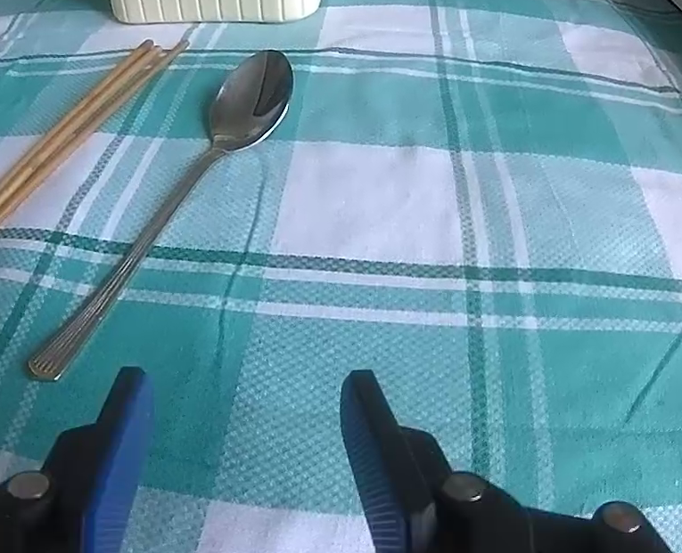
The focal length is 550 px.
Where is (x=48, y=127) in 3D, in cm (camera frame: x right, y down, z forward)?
(-16.4, -8.4, 27.1)

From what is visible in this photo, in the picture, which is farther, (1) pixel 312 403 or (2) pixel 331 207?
(2) pixel 331 207

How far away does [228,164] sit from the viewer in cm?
25.0

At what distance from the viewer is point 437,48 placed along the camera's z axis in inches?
13.13

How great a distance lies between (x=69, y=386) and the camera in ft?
0.56

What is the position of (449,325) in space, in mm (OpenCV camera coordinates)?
(40, 18, 197)

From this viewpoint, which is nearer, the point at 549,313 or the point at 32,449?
the point at 32,449

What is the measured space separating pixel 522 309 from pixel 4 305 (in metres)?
0.20

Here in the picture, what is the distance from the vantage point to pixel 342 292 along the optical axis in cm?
20.4

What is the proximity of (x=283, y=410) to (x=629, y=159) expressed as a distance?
22.6 centimetres

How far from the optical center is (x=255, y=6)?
13.61 inches

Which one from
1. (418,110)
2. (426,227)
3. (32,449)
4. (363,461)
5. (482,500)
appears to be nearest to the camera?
(482,500)

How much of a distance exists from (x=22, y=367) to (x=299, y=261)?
0.11 meters

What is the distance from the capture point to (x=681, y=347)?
0.622 ft

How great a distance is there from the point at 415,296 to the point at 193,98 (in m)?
0.18

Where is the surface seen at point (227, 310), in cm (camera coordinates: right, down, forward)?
(-4.1, 1.3, 19.6)

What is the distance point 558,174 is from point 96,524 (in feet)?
0.81

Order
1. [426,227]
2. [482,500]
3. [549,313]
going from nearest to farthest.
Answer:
1. [482,500]
2. [549,313]
3. [426,227]

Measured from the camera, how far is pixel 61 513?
0.07 meters

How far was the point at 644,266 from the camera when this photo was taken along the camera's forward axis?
0.711 feet

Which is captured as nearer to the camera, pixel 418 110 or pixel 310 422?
pixel 310 422

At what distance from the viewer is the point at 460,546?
0.243 ft

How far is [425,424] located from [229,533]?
0.07 metres
